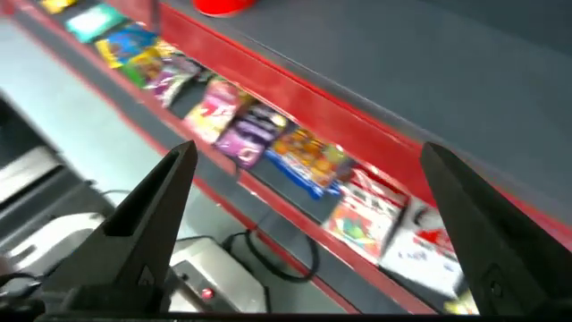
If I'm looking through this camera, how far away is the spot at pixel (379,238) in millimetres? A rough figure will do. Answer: The spot at pixel (379,238) lies at roughly 560 millimeters from the camera.
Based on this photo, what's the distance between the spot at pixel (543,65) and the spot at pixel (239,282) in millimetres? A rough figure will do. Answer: The real-world distance between the spot at pixel (543,65) and the spot at pixel (239,282) is approximately 812 millimeters.
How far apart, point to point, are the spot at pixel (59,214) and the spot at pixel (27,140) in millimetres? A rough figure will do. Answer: Straight-line distance, the spot at pixel (59,214) to the spot at pixel (27,140): 136 millimeters.
